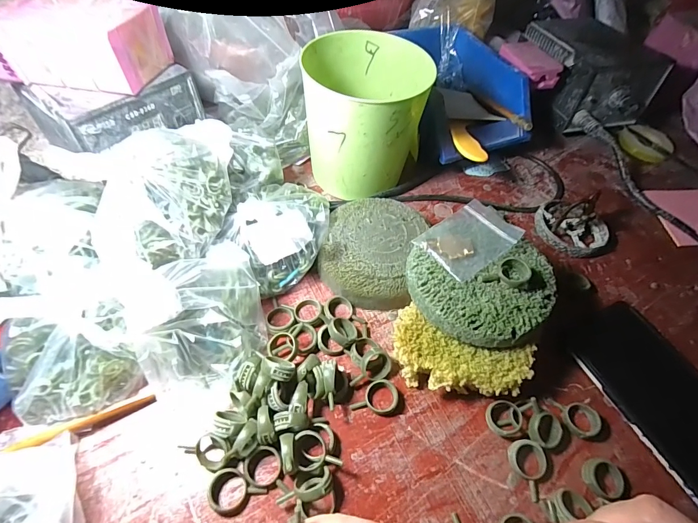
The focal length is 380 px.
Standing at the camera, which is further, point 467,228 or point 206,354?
point 467,228

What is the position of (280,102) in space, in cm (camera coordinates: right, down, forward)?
(-6.8, -15.8, 37.3)

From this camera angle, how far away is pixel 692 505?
248 mm

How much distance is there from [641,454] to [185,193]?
0.38m

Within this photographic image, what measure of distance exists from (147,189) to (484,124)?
335mm

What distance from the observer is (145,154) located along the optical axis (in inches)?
10.47

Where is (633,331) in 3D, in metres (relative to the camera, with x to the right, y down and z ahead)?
(0.238, 0.059, 0.314)

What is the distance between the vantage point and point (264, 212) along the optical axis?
305 mm

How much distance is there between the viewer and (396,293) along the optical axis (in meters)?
0.30

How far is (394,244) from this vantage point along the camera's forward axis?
1.032 ft

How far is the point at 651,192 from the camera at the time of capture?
0.43 metres

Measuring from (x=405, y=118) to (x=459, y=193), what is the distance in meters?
0.12

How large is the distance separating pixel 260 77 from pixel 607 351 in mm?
413

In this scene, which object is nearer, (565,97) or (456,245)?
(456,245)

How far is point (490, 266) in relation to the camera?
27.1cm

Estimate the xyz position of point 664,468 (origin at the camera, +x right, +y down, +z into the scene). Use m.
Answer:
(0.219, 0.143, 0.260)

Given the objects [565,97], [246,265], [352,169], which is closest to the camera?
[246,265]

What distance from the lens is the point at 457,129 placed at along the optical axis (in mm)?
389

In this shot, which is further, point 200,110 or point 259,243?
point 200,110

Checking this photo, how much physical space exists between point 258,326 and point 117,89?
0.742 ft

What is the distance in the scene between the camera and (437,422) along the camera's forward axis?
268 millimetres

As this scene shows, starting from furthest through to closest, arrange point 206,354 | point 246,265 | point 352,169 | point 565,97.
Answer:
point 565,97, point 352,169, point 246,265, point 206,354

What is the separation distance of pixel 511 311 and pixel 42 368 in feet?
0.99
